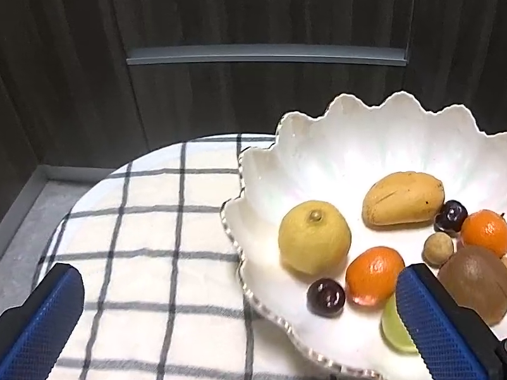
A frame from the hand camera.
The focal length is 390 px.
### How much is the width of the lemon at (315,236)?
0.052 m wide.

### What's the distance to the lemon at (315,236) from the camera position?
Its depth is about 0.257 m.

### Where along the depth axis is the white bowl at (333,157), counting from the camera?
0.367 m, roughly.

